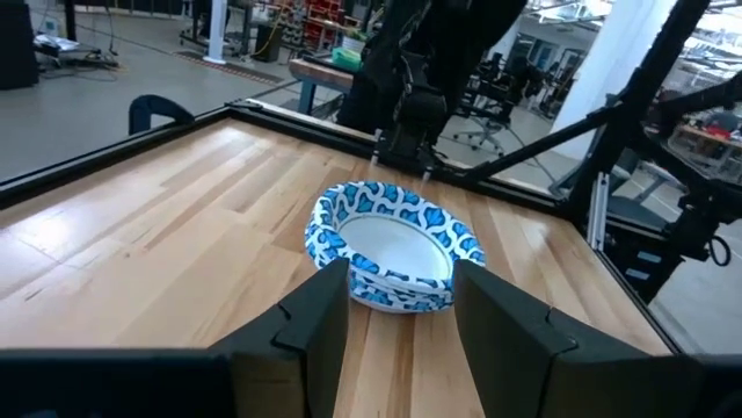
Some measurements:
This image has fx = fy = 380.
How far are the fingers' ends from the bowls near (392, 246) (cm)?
32.9 centimetres
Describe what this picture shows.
A robot gripper's two dark fingers point toward a round blue, white and black patterned container on a wooden tabletop, with a cluttered workshop in the background.
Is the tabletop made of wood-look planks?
Yes, the tabletop has a wood-plank look.
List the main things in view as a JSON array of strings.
["patterned round container", "wooden tabletop", "gripper fingers", "black metal frame", "office chair", "white pillar", "green container"]
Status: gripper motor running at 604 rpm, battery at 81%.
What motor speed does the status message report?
604 rpm
